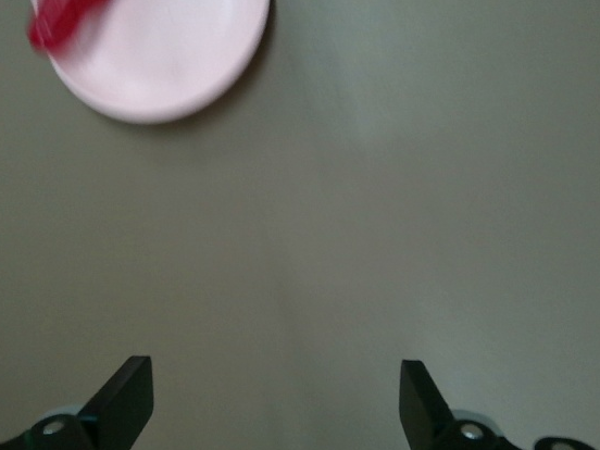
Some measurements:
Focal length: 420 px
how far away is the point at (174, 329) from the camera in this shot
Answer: 36.7 cm.
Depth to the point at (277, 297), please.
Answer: 35.2 cm.
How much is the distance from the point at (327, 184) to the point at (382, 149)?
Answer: 5.1 cm.
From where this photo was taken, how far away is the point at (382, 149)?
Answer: 33.3 cm.
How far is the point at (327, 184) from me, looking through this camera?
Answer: 34.1 cm.
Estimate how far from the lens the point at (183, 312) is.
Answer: 36.5 cm.
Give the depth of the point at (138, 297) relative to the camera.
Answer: 37.0 cm.
